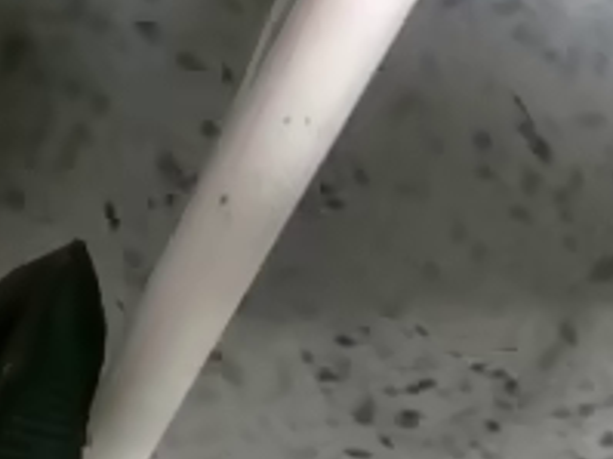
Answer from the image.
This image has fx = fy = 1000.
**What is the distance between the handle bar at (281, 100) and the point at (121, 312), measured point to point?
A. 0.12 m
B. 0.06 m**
B

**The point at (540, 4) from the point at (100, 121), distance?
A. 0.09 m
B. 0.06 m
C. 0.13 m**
B

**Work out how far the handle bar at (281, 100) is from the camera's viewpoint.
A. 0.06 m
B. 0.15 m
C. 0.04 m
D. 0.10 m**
D

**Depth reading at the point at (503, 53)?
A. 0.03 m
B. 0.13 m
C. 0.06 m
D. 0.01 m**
B

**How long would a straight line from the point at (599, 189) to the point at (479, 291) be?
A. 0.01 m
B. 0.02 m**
B

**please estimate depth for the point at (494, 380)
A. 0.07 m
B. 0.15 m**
B

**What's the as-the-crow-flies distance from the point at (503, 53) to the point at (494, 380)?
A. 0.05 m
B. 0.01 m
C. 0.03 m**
A

